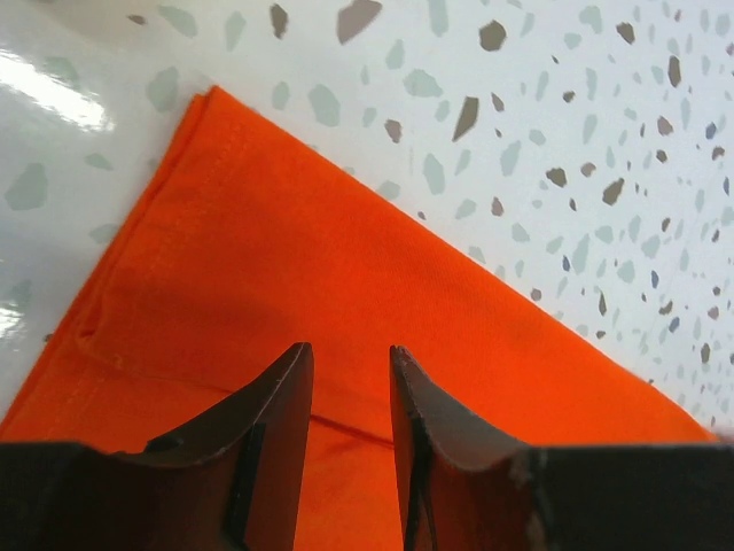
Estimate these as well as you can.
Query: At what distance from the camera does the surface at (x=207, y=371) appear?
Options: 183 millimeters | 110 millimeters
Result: 183 millimeters
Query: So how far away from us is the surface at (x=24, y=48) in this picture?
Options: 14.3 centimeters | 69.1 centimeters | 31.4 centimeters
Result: 14.3 centimeters
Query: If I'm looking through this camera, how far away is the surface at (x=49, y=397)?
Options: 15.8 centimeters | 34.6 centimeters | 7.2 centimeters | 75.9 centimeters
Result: 15.8 centimeters
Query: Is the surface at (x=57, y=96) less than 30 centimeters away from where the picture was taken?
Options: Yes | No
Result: Yes
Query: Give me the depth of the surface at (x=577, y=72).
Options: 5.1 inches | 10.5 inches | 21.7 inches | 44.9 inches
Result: 10.5 inches
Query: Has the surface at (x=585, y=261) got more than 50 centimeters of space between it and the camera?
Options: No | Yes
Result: No
